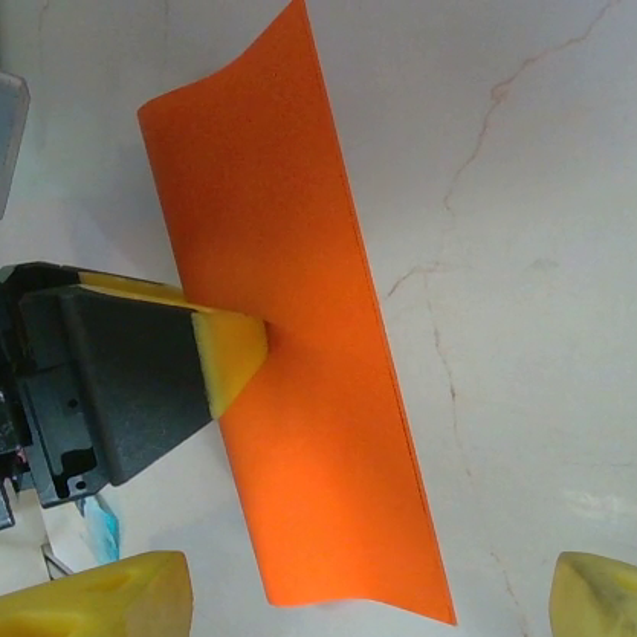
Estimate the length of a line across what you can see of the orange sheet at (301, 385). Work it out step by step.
True size: about 19.9 cm
Opposite edges: (223, 69), (354, 597)
Apparent size = sqrt((354 - 223)^2 + (597 - 69)^2) = 544 px
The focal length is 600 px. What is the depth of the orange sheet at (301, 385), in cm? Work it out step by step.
Depth = focal length * true size / apparent size = 600 * 19.9 / 544 = 21.9 cm
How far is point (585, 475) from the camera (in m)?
0.141
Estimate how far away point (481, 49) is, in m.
0.134
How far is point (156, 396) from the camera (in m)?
0.182
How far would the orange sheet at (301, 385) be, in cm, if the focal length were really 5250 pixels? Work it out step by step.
Depth = focal length * true size / apparent size = 5250 * 19.9 / 544 = 192.0 cm
